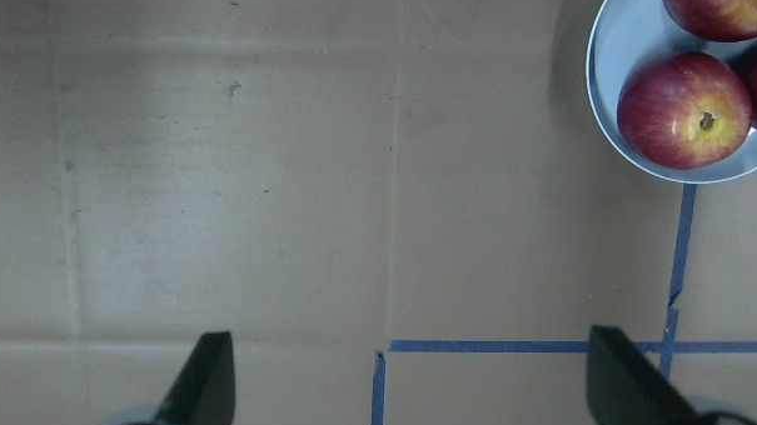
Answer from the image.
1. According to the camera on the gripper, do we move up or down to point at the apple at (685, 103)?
Up.
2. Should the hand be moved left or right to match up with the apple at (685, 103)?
Right.
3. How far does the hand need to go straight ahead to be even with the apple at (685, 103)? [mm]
213 mm.
